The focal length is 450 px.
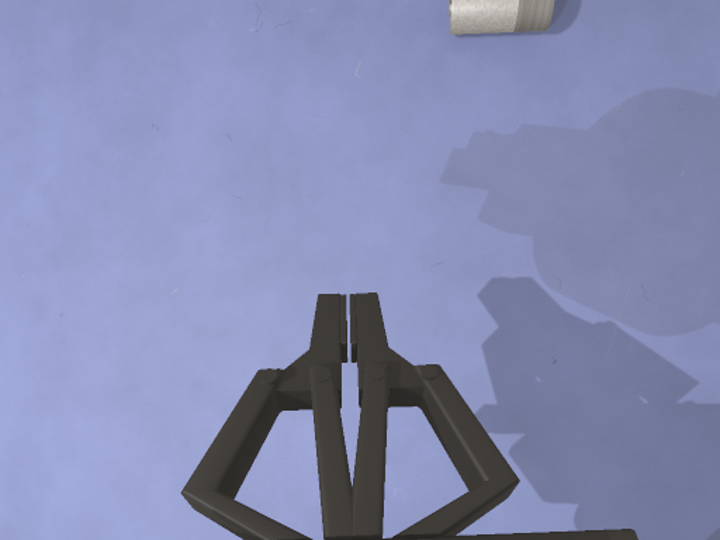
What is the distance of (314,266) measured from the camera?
0.844 ft

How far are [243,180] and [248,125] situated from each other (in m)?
0.033

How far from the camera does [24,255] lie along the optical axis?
0.956 ft

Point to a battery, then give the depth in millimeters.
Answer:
[499,16], 230 millimeters

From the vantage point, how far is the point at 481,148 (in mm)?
246

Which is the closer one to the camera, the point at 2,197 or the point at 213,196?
the point at 213,196

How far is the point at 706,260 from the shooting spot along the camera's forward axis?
0.223 metres

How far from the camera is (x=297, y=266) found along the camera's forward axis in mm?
259

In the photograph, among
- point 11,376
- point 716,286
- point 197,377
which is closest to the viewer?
point 716,286

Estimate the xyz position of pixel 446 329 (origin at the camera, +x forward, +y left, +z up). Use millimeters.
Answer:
(242, -46, -32)

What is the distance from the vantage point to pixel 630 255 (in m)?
0.229

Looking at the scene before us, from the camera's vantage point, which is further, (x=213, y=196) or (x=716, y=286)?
(x=213, y=196)

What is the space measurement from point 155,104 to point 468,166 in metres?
0.196

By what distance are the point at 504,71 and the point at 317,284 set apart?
6.12 inches

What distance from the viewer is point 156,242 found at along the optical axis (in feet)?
0.905

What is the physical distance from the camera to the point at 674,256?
226mm

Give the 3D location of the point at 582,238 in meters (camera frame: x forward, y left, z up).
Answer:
(0.234, -0.115, 0.016)
